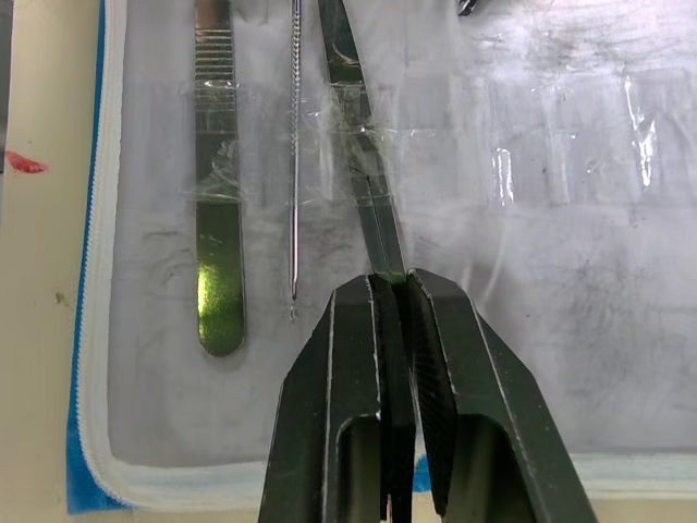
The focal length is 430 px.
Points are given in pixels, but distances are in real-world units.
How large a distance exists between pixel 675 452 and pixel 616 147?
8.2 cm

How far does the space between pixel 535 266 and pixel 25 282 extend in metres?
0.127

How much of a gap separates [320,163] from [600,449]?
10.2 centimetres

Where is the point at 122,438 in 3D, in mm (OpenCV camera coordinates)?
(-53, 42, 99)

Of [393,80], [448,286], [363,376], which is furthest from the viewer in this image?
[393,80]

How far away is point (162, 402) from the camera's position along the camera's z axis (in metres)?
0.099

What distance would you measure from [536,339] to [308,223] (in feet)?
0.212

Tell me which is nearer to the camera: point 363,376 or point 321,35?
point 363,376

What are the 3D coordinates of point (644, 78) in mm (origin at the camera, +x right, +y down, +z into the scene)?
(82, -50, 116)

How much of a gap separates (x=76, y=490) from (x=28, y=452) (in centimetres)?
1.4

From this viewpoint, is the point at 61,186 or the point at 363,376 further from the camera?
the point at 61,186

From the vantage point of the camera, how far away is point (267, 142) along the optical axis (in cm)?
10.8

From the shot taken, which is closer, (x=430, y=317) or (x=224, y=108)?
(x=430, y=317)

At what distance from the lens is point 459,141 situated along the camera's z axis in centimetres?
11.2

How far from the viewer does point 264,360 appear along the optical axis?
0.102 metres

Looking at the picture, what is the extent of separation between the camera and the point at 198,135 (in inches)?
4.19

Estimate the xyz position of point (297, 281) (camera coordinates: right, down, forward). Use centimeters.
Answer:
(-1.2, 0.6, 10.5)

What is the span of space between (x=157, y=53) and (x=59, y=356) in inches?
3.09

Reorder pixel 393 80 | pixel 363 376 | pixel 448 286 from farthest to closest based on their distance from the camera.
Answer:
1. pixel 393 80
2. pixel 448 286
3. pixel 363 376

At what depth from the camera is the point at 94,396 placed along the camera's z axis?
3.95 inches

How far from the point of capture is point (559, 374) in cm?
10.7

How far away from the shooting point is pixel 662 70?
11.6cm

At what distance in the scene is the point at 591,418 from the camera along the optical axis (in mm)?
106
